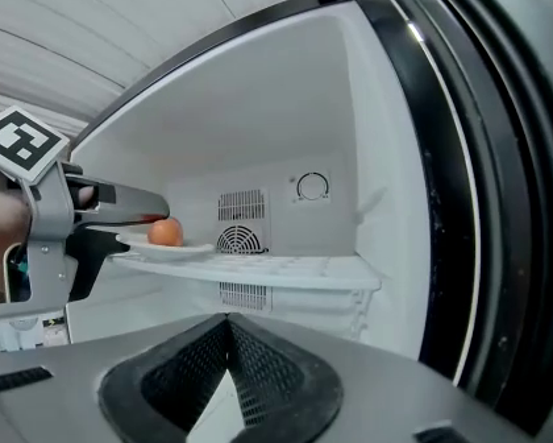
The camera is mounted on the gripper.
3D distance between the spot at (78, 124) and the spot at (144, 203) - 2719 millimeters
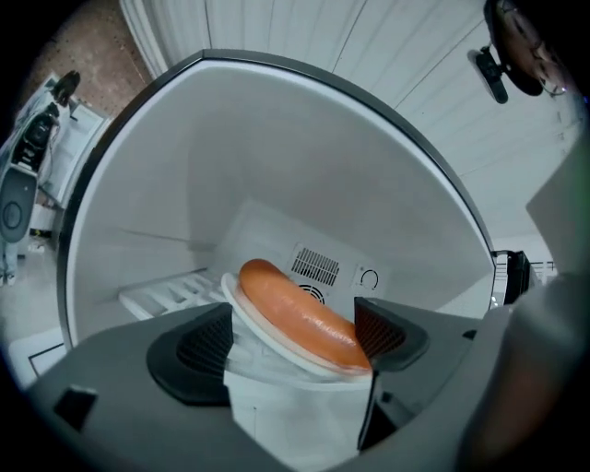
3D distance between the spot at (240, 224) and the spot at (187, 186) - 141 millimeters
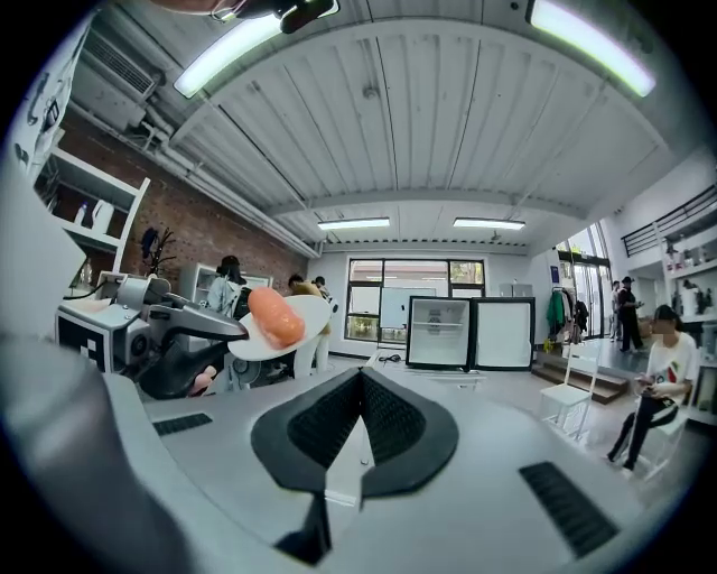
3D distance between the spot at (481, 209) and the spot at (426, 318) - 2355 millimeters
